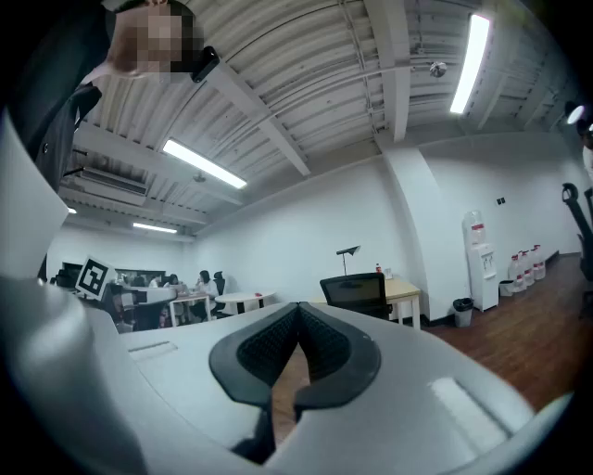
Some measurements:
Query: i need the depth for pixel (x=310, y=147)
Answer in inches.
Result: It's roughly 86.9 inches from the lens.
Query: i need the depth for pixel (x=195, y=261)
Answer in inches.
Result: It's roughly 166.1 inches from the lens.
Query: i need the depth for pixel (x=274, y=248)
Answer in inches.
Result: It's roughly 107.3 inches from the lens.
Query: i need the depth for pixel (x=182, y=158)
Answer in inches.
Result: It's roughly 48.1 inches from the lens.
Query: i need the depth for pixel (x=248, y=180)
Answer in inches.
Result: It's roughly 111.6 inches from the lens.
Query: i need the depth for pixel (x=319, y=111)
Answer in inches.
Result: It's roughly 61.4 inches from the lens.
